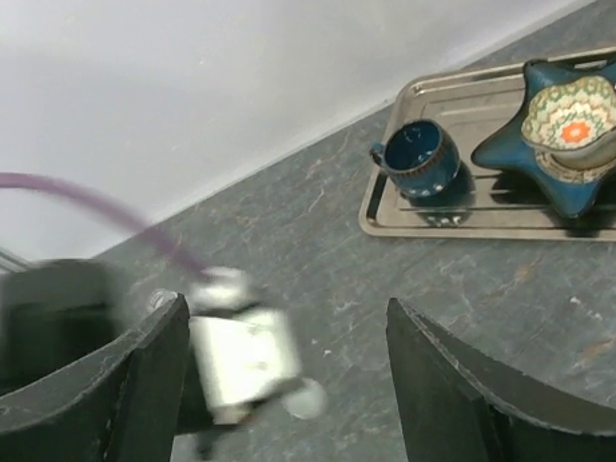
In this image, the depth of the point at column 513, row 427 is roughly 6.6 centimeters.
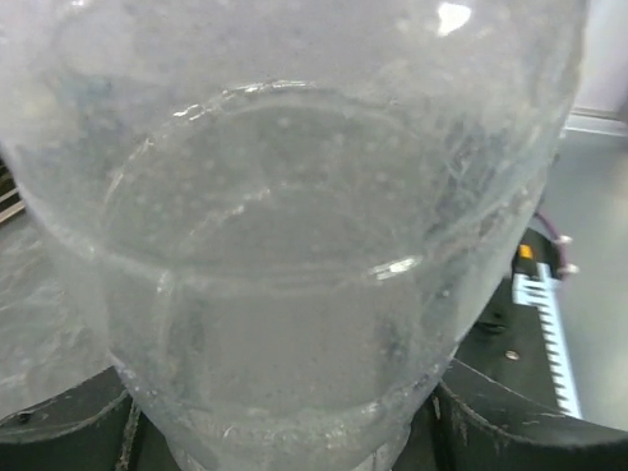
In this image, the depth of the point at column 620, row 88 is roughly 70.6 centimeters.
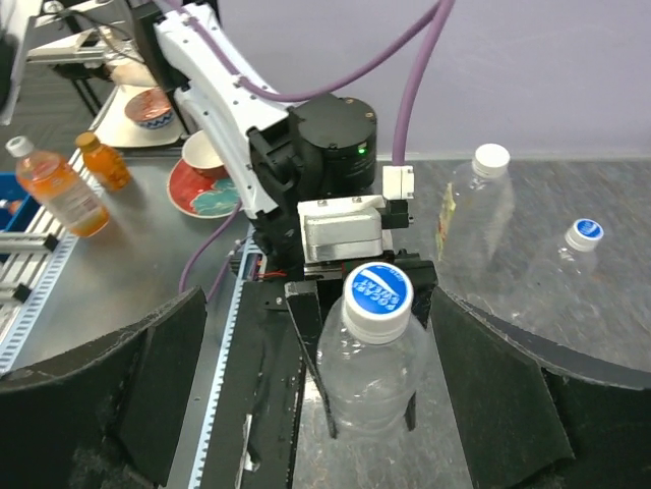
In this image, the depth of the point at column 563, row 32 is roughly 63.9 centimeters.
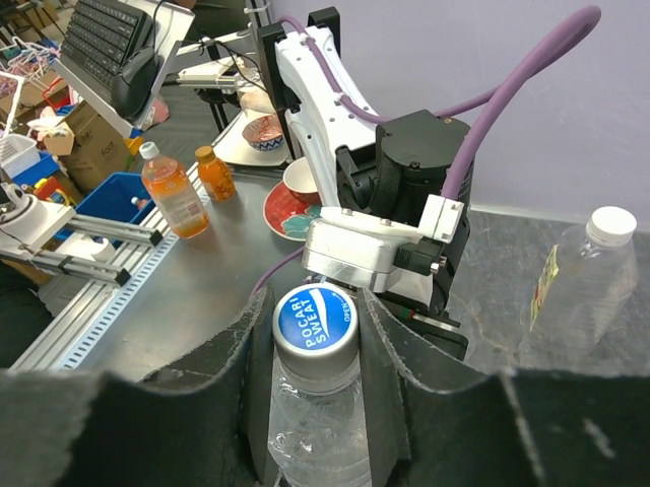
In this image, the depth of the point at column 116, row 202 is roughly 171.3 centimeters.
